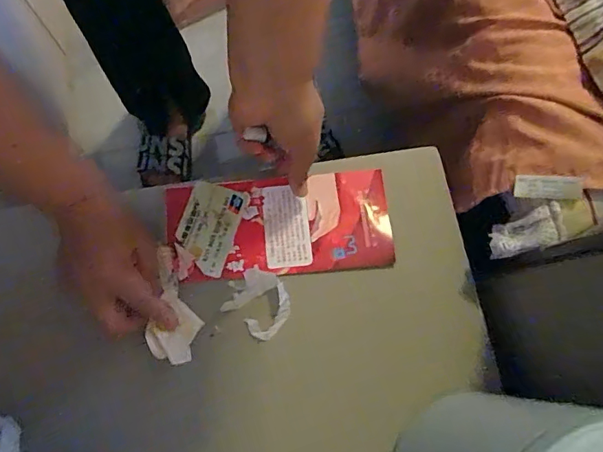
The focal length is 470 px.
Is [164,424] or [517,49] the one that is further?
[517,49]

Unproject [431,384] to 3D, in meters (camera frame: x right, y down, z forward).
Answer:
(0.113, 0.138, 0.413)

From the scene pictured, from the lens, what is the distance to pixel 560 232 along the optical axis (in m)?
0.381

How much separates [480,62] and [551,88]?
0.074 meters

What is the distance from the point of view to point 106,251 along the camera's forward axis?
0.407 m

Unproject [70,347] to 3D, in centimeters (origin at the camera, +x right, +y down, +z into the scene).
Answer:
(-19.9, 10.4, 39.3)

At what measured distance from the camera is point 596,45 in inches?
15.84

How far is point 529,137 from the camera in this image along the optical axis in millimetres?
402

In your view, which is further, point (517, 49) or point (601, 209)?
point (517, 49)

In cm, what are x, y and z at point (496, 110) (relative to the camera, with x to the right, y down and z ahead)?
(17.5, -10.4, 43.0)

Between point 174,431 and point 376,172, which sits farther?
point 376,172

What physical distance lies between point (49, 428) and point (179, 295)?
145mm

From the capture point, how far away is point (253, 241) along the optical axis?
0.436 metres

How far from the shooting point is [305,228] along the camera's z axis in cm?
44.0

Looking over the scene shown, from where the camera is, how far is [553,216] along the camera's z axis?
14.93 inches

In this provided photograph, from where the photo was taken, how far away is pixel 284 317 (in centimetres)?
41.3

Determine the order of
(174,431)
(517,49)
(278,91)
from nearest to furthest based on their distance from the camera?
(278,91), (174,431), (517,49)

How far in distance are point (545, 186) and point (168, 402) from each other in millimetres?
363

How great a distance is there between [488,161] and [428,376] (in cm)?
19.8

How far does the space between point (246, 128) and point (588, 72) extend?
29.2cm

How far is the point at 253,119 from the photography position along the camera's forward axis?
382 millimetres

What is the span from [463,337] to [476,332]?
12 mm

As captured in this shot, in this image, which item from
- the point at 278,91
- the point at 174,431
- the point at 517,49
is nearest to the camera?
the point at 278,91
